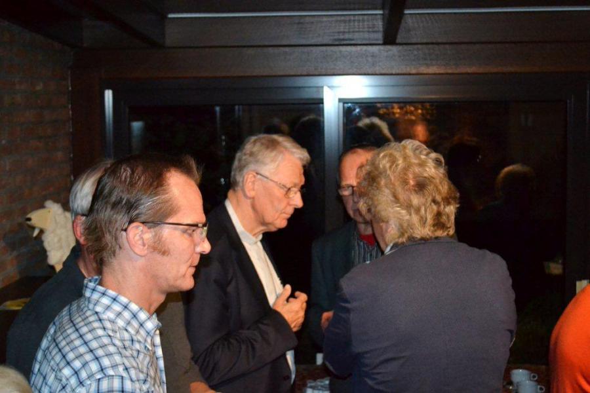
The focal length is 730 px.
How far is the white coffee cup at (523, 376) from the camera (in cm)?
320.1
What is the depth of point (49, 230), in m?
3.320
